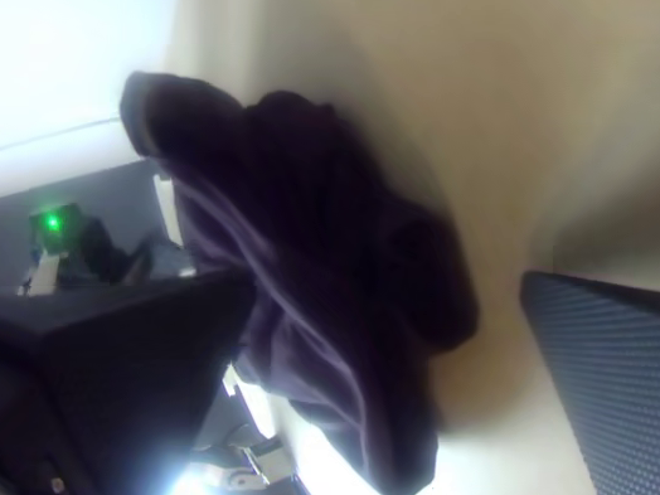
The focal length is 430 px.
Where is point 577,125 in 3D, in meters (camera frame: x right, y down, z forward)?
(0.056, -0.027, 0.085)

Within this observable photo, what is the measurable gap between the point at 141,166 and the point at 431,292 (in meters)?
1.917

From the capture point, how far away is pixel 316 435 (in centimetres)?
43.2

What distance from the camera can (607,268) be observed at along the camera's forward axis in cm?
9.0

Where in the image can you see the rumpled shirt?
[318,250]

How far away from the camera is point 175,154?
13.7 cm

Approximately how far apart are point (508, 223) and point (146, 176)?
1.928 meters

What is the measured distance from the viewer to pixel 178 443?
8.0 cm

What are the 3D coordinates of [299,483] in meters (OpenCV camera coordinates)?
(-0.071, 0.441, 0.720)

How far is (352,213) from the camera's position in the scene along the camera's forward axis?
0.494 ft

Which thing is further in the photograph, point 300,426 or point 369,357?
point 300,426

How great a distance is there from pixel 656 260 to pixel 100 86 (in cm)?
122.6

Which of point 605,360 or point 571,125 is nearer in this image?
point 605,360

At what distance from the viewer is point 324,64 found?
0.579ft

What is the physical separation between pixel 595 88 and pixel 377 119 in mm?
88

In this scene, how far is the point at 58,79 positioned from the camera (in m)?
0.866

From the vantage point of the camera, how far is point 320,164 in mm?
153
